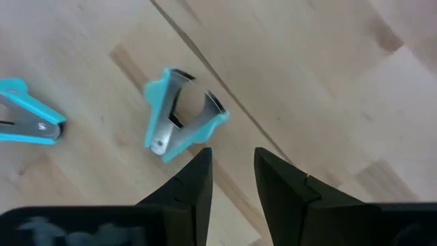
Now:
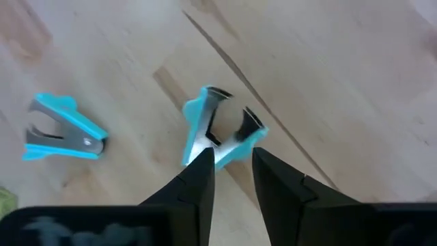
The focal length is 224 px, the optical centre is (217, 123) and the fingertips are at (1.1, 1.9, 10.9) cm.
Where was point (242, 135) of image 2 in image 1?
[204, 119]
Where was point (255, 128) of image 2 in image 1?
[216, 112]
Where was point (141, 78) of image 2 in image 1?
[97, 58]
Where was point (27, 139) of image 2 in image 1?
out of view
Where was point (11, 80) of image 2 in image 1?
out of view
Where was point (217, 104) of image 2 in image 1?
[180, 86]
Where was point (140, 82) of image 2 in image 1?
[96, 62]
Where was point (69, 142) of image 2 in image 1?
[22, 128]
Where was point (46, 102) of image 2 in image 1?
out of view
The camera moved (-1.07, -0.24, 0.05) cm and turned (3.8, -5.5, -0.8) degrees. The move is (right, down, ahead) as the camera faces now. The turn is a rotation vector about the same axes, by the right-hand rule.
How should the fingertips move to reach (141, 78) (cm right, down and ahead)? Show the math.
Match in image 1: (97, 58)
Lens distortion: small
Without the rotation = (97, 58) rotated by (-3.8, 5.5, 0.8) degrees = (126, 75)
Disparity in x = 126 - 141 = -15 px
Pixels from centre = 126 - 217 = -91 px
Depth = (focal length * move right - pixels from centre * move ahead) / disparity = (224 * (-1.07) - (-91) * 0.05) / (-15) = (-239.68 - (-4.55)) / (-15) = -235.13 / (-15) = 15.7 cm
Right of the camera = (x - centre x) * depth / focal length = (141 - 217) * 15.7 / 224 = -5.3 cm
Down from the camera = (y - centre y) * depth / focal length = (78 - 123) * 15.7 / 224 = -3.2 cm
Offset = (right, down, depth) - fingertips = (-5.3, -3.2, 15.7) - (1.1, 1.9, 10.9) = (-6.4, -5.1, 4.8) cm
If I closed now, would that point be between the fingertips? no
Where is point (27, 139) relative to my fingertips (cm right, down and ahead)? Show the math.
Match in image 1: out of view, so can't triangulate
Depth: about 15.6 cm
Right of the camera: about -13.4 cm
Down from the camera: about 1.1 cm
Offset = (right, down, depth) - fingertips = (-13.4, 1.1, 15.6) - (1.1, 1.9, 10.9) = (-14.5, -0.8, 4.7) cm
If I closed now, would that point be between the fingertips? no
